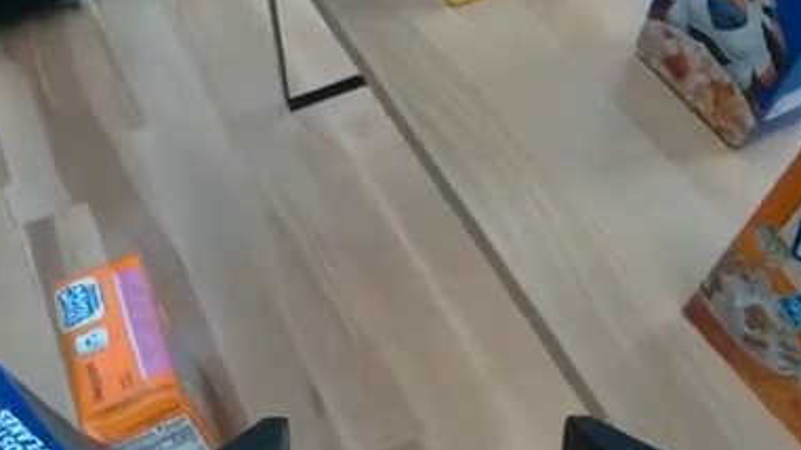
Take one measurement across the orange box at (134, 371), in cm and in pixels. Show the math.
Actual size ≈ 4.0 cm
Edges: (74, 397), (171, 357)
Size in the image = √((171 - 74)² + (397 - 357)²) = 105 px
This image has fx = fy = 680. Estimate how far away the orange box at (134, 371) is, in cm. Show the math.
Distance = focal length · actual size / size in the image = 680 · 4.0 / 105 = 25.9 cm
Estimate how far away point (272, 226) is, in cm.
45.6
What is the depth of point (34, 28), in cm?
55.2
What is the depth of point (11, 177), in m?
0.48
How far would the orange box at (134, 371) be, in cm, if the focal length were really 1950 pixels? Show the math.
Distance = focal length · actual size / size in the image = 1950 · 4.0 / 105 = 74.3 cm
